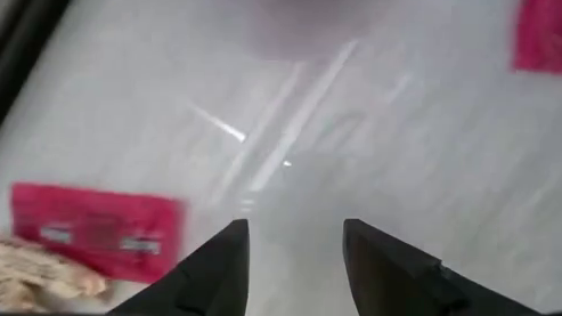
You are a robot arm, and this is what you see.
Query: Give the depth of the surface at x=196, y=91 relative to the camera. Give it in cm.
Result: 22.2
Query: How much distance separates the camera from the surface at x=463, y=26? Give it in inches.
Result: 8.4
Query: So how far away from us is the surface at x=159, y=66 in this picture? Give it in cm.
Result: 22.4
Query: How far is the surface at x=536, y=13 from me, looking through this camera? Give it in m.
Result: 0.207
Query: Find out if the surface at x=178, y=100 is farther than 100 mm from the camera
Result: yes
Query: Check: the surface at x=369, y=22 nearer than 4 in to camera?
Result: no
